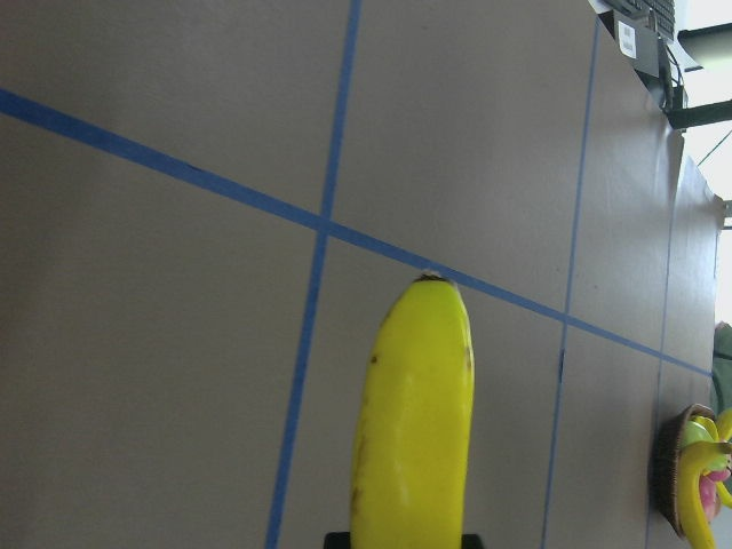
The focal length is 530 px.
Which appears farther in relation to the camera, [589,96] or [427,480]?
[589,96]

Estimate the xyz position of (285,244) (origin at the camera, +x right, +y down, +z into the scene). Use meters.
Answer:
(-0.050, -0.020, 0.330)

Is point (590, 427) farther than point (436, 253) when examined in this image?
Yes

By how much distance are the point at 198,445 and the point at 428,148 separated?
0.28 metres

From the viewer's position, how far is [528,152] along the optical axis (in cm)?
54.2

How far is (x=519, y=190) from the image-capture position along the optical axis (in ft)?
1.74

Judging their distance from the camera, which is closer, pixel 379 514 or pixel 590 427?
pixel 379 514

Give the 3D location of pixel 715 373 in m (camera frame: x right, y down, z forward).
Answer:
(0.731, 0.202, 1.106)

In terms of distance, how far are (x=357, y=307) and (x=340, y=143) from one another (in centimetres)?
11.4

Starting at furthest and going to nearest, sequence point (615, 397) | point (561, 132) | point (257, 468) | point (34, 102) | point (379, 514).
point (615, 397), point (561, 132), point (257, 468), point (34, 102), point (379, 514)

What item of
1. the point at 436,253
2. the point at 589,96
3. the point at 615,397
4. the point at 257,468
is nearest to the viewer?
the point at 257,468

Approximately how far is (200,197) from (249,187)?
0.106 feet

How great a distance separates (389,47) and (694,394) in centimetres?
92.9

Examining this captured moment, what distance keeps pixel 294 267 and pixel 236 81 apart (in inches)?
4.49

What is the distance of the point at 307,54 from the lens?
1.116 ft

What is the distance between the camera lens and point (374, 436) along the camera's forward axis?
150mm

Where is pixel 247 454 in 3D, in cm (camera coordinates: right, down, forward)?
(-7.0, 10.5, 31.4)

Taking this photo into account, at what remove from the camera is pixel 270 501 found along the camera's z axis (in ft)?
1.07

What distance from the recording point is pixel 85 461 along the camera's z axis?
0.25 metres

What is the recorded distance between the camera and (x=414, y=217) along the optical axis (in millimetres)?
418

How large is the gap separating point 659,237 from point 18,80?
33.91 inches

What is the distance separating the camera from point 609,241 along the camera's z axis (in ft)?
2.27

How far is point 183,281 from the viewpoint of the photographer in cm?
28.4
